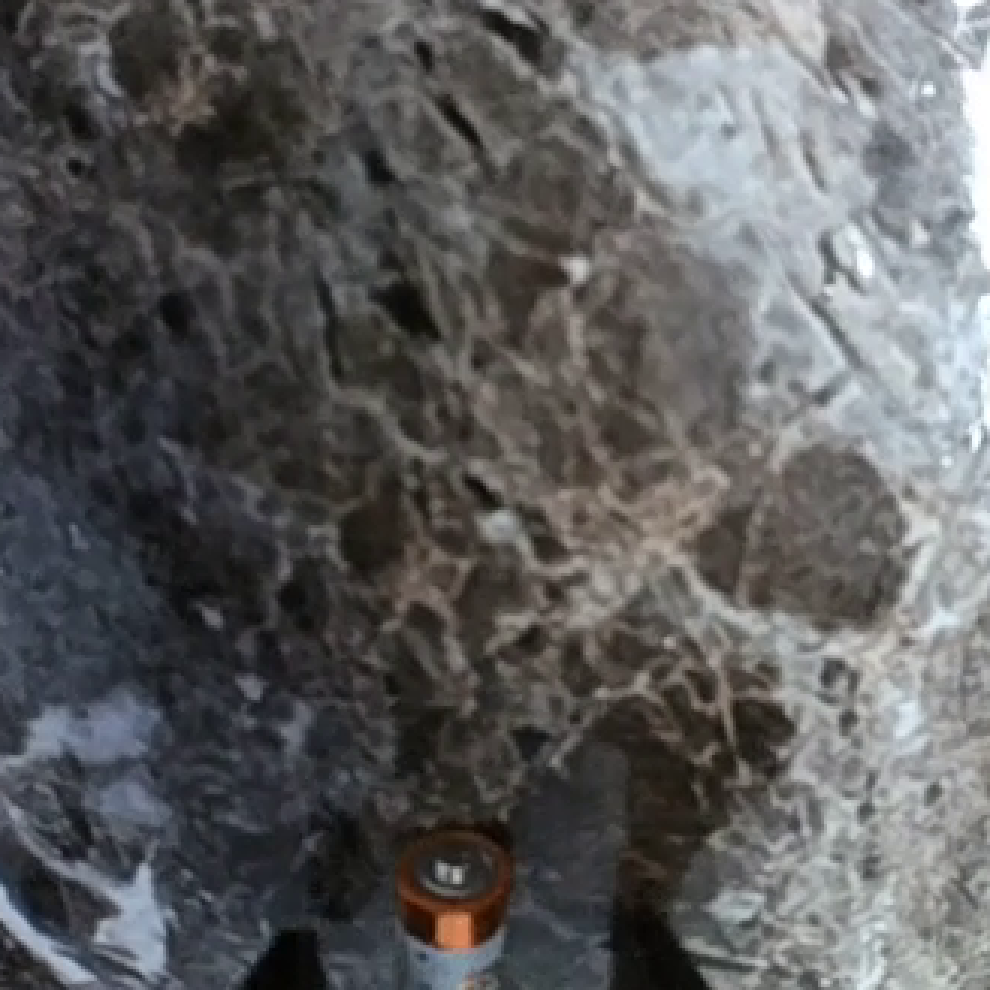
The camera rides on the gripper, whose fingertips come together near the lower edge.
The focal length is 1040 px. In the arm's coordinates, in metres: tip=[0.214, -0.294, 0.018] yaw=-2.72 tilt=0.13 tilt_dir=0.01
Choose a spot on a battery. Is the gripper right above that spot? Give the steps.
Battery: pixel (457, 876)
Going straight down, the gripper lands at: (473, 969)
Gap right in the picture ≈ -0.001 m
Gap up in the picture ≈ 0.012 m
Picture right, in the arm's axes = (cos(yaw), sin(yaw)) = (cos(-2.72), sin(-2.72)) = (-0.912, -0.409)
Picture up, in the arm's axes = (-sin(yaw), cos(yaw)) = (0.409, -0.912)
Move = gap right × picture right + gap up × picture up = -0.001 × (-0.912, -0.409) + 0.012 × (0.409, -0.912) = (0.006, -0.011) m
Target = tip + move = (0.214, -0.294) + (0.006, -0.011) = (0.220, -0.305) m
Distance to move = √(0.006² + (-0.011)²) = 0.013 m
Lined up (within 0.02 m)? 0.013 < 0.02, so yes
